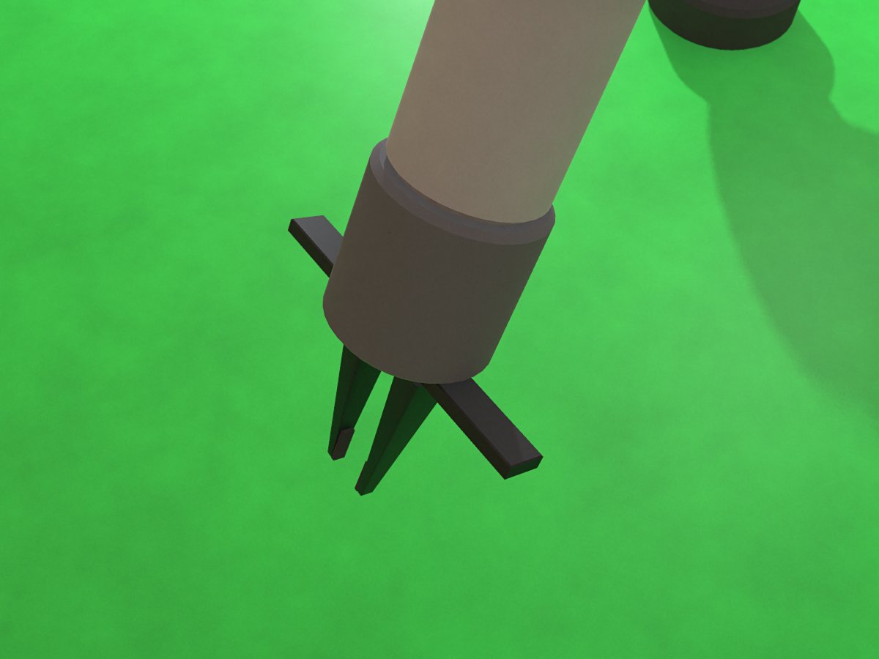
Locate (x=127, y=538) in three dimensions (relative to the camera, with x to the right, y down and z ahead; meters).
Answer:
(-0.154, 0.103, 0.525)

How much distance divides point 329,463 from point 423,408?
20.9 cm

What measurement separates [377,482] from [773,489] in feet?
0.856

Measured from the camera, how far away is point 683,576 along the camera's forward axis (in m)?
0.524

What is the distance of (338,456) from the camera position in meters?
0.394

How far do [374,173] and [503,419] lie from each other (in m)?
0.086

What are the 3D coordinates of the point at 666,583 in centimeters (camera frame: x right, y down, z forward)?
(11.1, 12.5, 52.2)

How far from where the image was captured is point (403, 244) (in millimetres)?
302

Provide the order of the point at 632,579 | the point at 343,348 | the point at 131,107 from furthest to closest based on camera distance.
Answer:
the point at 131,107, the point at 632,579, the point at 343,348

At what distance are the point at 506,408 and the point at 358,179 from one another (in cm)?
18.5

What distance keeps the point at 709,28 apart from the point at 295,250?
328 mm

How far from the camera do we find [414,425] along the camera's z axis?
1.183 feet

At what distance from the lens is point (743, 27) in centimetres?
72.2

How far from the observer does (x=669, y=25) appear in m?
0.746

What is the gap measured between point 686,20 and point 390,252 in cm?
50.1

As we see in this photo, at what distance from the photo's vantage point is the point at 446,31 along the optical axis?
0.277m

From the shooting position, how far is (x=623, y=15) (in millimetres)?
268

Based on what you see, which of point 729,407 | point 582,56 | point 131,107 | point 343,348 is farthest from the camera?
point 131,107

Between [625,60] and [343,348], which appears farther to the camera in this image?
[625,60]

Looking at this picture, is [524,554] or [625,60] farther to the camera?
[625,60]

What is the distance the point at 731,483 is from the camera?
55.4 centimetres

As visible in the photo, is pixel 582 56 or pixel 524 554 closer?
pixel 582 56

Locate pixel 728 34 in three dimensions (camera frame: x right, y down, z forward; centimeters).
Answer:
(19.8, -20.2, 72.7)
